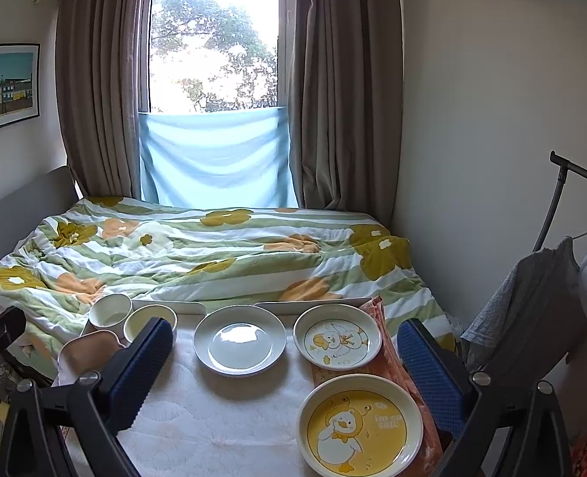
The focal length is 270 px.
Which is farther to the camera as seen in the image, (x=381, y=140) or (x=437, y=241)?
(x=381, y=140)

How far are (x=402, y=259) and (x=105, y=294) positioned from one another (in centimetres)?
115.9

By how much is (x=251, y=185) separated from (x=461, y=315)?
1402 millimetres

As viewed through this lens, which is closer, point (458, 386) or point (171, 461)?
point (458, 386)

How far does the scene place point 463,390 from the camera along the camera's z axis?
2.51 inches

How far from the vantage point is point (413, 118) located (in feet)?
3.986

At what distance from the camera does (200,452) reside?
0.290m

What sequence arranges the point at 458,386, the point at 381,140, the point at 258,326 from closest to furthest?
the point at 458,386
the point at 258,326
the point at 381,140

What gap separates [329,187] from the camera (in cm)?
153.1

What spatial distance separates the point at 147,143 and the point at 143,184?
0.291 metres

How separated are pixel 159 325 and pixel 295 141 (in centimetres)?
152.8

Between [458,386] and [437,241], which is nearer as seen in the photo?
[458,386]

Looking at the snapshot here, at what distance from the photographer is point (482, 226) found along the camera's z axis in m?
0.784

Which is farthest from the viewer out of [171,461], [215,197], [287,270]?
[215,197]

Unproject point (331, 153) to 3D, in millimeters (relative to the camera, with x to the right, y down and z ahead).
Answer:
(213, -469, 1426)

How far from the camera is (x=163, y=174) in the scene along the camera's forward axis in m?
1.618

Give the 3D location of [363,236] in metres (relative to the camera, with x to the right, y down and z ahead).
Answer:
(0.329, -0.008, 1.226)

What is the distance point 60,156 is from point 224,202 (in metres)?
1.244

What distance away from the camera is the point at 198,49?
4.312ft

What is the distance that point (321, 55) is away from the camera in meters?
1.186

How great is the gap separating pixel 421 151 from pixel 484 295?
75.2cm

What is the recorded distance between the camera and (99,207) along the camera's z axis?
1.352 meters

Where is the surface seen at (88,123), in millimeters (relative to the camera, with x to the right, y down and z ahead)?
(-1290, -747, 1219)
